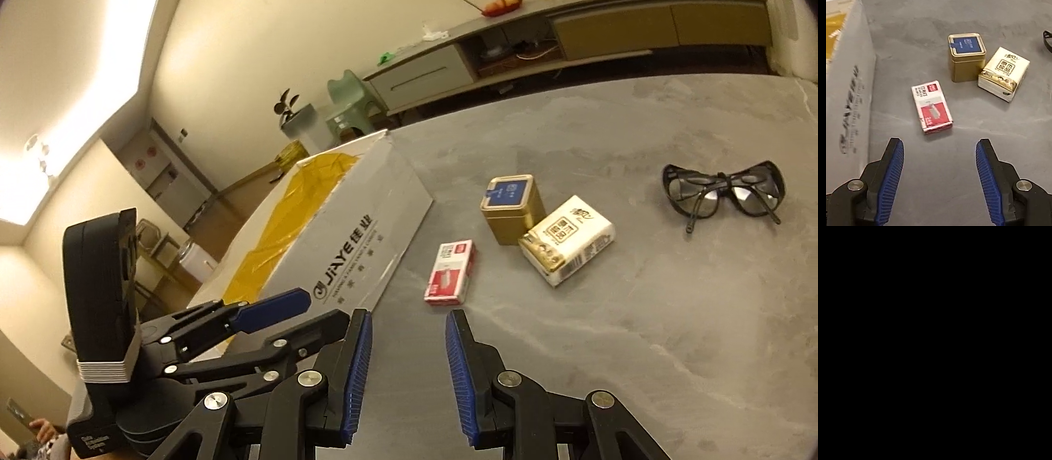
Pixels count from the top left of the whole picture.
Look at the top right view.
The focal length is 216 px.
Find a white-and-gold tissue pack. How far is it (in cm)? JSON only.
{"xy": [1004, 74], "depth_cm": 28.3}
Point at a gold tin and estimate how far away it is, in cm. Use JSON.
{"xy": [966, 57], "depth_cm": 27.7}
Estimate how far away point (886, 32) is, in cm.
39.5
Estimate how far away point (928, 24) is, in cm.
40.7
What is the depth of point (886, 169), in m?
0.089
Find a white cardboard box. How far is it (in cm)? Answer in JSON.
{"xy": [850, 96], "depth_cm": 20.2}
